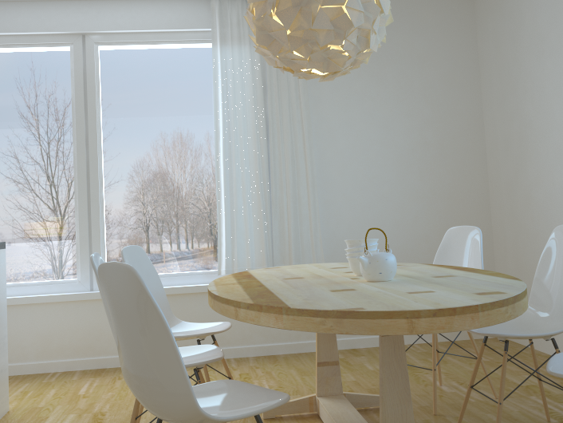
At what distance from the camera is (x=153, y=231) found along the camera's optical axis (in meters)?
5.30

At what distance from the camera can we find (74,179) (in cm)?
522

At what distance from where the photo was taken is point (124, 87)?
17.4ft

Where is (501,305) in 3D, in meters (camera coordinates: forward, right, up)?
(2.06, 0.63, -0.27)

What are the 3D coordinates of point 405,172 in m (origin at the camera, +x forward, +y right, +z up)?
(5.45, 0.96, 0.30)

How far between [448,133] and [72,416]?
3.39 metres

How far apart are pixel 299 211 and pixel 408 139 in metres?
1.04

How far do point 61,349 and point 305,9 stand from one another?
338cm

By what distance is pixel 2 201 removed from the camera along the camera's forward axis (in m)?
5.17

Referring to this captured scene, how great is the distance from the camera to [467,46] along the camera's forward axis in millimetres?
5533

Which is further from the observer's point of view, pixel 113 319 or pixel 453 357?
pixel 453 357

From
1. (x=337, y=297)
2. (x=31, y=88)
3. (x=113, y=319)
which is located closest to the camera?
(x=113, y=319)

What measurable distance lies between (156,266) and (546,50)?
311 cm

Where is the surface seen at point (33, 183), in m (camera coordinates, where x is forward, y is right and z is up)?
(5.20, -1.83, 0.21)

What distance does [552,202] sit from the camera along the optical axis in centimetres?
458

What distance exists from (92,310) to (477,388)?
2.72 metres

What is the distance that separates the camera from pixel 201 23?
5.28 m

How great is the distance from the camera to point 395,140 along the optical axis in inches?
214

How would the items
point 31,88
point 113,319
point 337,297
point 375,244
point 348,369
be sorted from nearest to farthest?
point 113,319
point 337,297
point 375,244
point 348,369
point 31,88

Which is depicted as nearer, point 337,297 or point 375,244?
point 337,297

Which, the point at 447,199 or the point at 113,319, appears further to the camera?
the point at 447,199

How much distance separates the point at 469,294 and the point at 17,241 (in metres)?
3.88

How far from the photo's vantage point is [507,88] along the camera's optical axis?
5.09m
